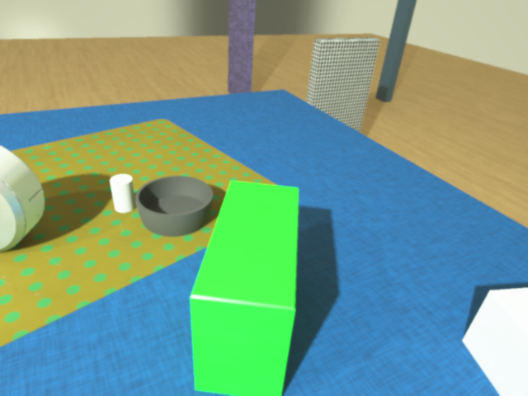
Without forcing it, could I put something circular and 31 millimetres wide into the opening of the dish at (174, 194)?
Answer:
yes
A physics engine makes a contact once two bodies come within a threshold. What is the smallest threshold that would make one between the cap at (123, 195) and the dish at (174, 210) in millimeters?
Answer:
8 millimetres
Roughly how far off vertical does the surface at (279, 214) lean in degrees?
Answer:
90°
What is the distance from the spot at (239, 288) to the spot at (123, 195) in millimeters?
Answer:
200 millimetres
